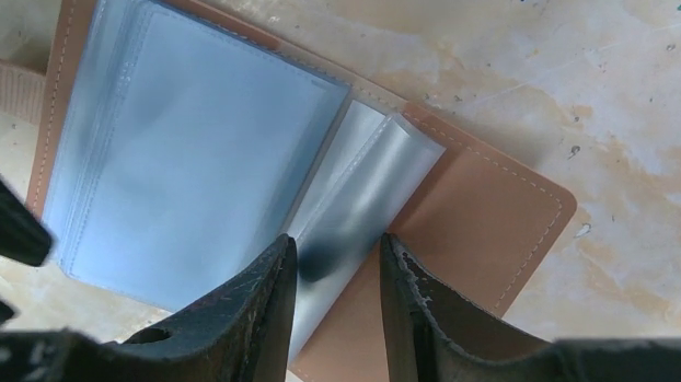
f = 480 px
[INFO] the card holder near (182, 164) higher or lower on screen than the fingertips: higher
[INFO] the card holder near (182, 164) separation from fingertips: 5.4 cm
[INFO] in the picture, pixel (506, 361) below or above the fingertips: below
